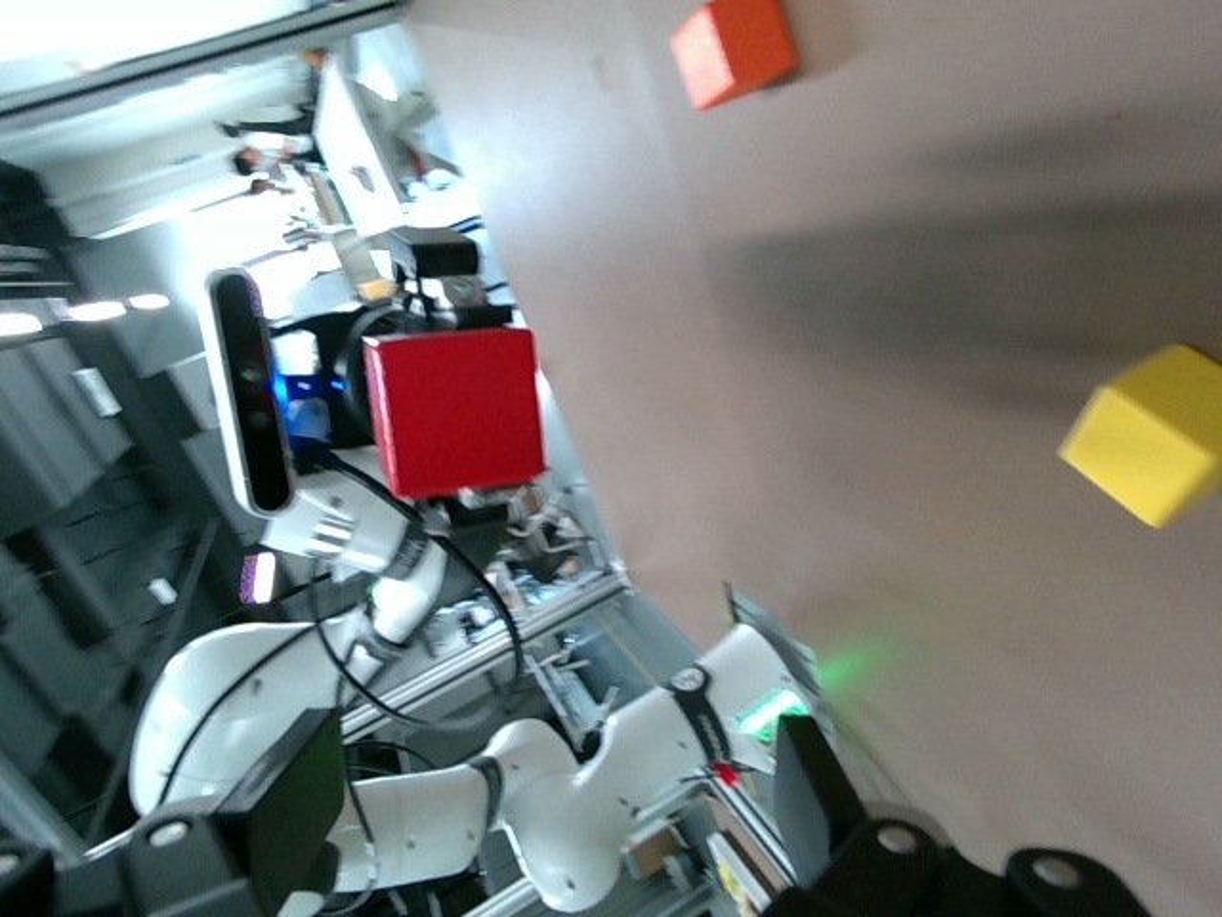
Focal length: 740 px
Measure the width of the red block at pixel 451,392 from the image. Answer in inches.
My estimate is 2.5in.

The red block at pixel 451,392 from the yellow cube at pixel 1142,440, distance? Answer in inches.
approx 11.1in

